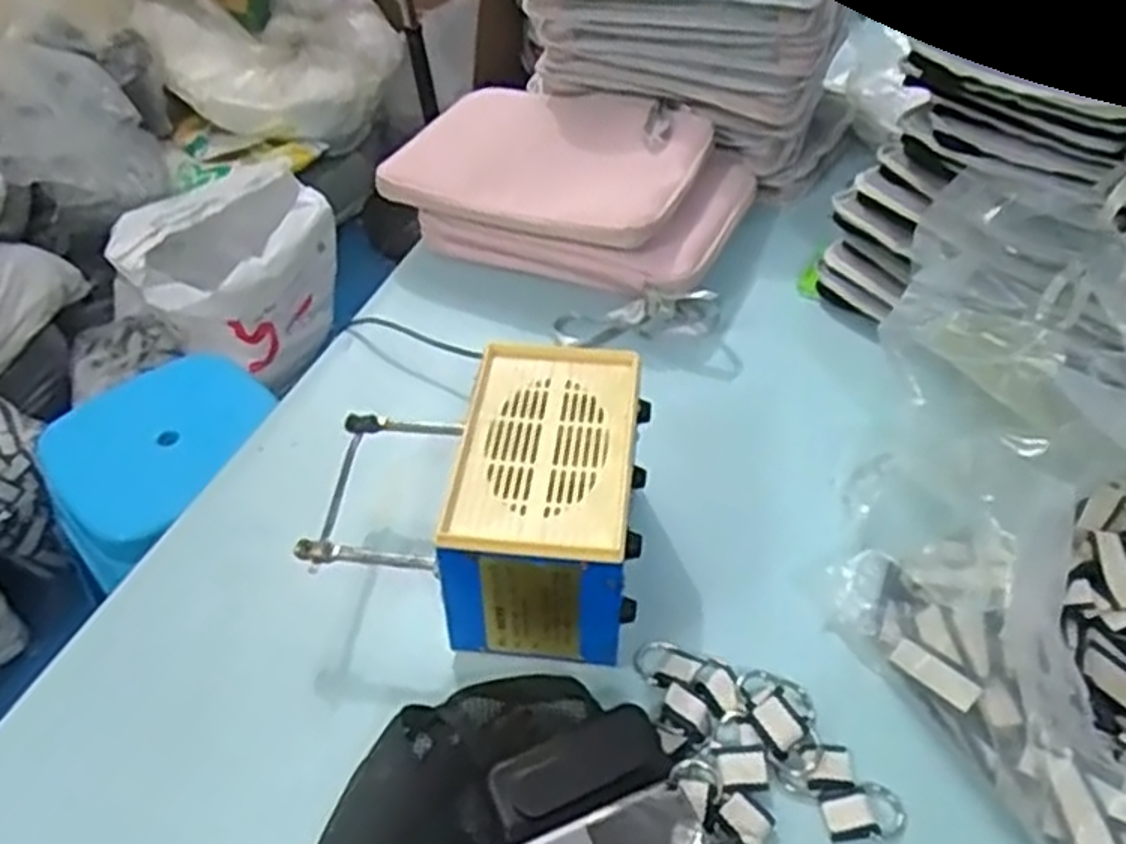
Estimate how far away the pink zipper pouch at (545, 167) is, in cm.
94.2
